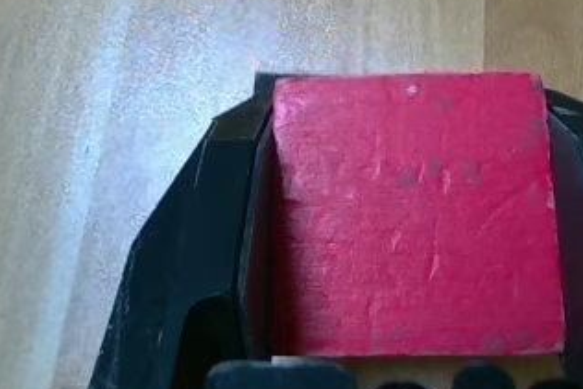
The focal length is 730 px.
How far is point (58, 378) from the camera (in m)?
0.14
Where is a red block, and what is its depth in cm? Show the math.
Position in the image: (419, 218)
Edges: (413, 76), (419, 356)
Size in pixels = √((419 − 413)² + (356 − 76)²) = 280 px
Actual size ≈ 4.0 cm
Depth = focal length × actual size ÷ size in pixels = 730 × 4.0 ÷ 280 = 10.4 cm
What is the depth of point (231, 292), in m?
0.08
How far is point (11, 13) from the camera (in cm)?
17.0
